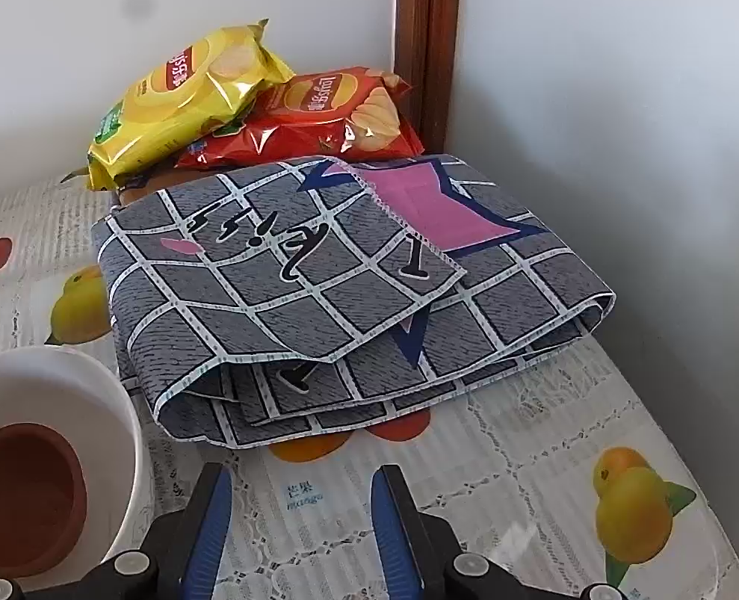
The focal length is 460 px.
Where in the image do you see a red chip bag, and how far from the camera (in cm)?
[322,113], 33.8 cm

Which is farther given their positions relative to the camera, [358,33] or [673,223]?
[358,33]

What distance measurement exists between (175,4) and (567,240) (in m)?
0.455

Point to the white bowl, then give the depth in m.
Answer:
[31, 390], 0.161 m

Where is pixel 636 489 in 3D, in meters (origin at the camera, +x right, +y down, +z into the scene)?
(0.147, 0.093, 0.201)

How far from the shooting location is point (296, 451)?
202mm

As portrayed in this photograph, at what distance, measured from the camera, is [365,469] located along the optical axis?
201 millimetres

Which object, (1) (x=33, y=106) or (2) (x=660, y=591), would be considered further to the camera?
(1) (x=33, y=106)

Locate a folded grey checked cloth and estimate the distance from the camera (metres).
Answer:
(330,299), 0.239 metres

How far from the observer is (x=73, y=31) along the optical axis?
0.326 m

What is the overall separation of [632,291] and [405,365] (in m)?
0.274

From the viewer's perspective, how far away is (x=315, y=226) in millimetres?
272

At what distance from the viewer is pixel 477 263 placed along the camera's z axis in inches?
10.34

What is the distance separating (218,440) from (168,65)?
1.059ft

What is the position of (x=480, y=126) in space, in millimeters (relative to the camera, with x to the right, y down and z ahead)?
(131, -201, 498)

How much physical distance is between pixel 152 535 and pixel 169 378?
8.5cm

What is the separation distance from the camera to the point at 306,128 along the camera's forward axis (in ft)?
1.108

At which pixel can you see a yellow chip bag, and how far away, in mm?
[187, 90], 308 mm

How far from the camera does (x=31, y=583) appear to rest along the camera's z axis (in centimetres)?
11.4

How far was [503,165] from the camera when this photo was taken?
48.5cm

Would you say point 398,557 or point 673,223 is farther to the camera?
point 673,223
